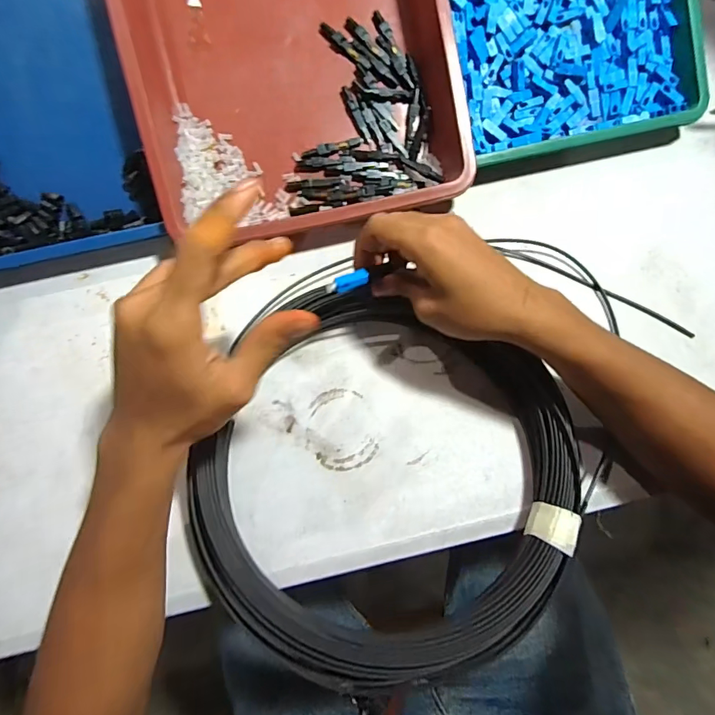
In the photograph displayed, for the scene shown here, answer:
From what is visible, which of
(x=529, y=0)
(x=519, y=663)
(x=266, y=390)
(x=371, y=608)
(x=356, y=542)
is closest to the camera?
(x=356, y=542)

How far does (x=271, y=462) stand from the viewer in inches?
13.68

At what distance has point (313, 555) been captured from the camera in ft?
1.06

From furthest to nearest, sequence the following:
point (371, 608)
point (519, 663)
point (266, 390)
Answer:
1. point (371, 608)
2. point (519, 663)
3. point (266, 390)

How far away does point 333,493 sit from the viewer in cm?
33.9

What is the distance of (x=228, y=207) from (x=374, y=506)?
0.23m

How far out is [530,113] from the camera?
16.52 inches

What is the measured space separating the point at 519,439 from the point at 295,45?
39.7 cm

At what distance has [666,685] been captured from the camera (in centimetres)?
89.2

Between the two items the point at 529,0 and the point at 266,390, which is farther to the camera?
the point at 529,0

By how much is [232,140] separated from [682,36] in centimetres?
41.9

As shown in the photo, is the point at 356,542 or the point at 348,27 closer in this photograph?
the point at 356,542

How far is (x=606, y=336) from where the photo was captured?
286mm

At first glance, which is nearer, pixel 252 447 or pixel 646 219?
pixel 252 447

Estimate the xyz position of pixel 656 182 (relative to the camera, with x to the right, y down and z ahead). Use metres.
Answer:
(0.285, -0.167, 0.423)

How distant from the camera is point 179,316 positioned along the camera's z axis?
0.695ft

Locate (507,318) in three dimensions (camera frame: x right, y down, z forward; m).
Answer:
(0.095, -0.025, 0.283)

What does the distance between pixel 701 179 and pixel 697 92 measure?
0.248 feet

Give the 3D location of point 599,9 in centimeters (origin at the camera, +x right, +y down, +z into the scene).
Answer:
(22.2, -31.9, 40.7)

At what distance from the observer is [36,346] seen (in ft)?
1.27

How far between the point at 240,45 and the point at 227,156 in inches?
3.95

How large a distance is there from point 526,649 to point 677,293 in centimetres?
37.3

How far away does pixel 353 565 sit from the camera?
12.65 inches
